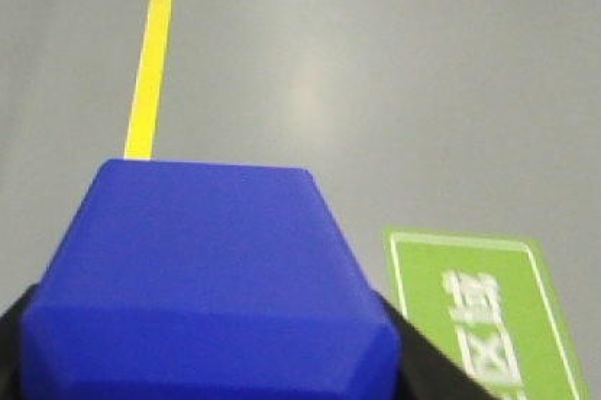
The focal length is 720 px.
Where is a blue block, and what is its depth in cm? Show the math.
Location: (209, 328)
Opposite edges: (22, 346), (397, 346)
Size in the image = 397 - 22 = 375 px
True size: about 4.8 cm
Distance from the camera = focal length * true size / size in the image = 720 * 4.8 / 375 = 9.2 cm
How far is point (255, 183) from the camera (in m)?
0.15
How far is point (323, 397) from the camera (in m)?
0.08
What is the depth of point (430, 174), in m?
1.50
